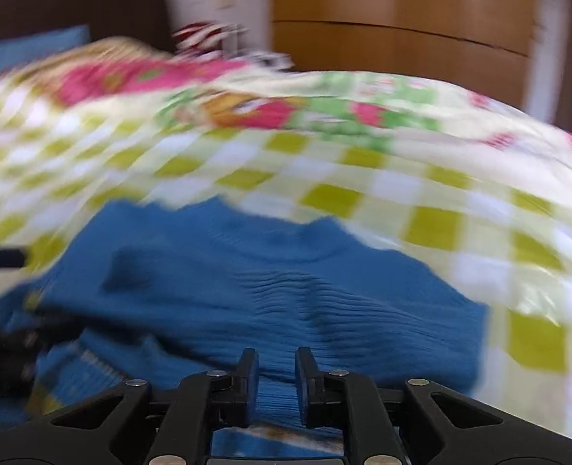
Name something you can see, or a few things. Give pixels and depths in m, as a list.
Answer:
- bed cover (472, 223): 0.344 m

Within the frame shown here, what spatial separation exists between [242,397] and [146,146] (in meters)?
0.544

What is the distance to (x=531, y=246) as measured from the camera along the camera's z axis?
1.011 ft

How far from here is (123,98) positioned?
70.9cm

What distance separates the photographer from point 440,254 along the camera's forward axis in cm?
31.8

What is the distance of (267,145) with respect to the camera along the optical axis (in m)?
0.517

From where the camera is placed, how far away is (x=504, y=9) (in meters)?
1.472

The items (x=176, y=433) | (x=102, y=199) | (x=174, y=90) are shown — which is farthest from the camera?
(x=174, y=90)

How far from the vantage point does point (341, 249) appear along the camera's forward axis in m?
0.313

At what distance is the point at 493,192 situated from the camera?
389 millimetres

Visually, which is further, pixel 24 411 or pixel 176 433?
pixel 24 411

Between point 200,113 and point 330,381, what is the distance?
2.087 ft

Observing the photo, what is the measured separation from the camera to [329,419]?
85 mm

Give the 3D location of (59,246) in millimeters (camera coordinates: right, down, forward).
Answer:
(-230, 9, 323)

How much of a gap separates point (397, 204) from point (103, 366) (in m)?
0.323

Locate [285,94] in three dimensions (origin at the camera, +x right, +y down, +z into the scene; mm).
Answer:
(1, -345, 872)

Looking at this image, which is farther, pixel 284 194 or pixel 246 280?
pixel 284 194

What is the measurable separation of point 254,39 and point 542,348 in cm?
242.3
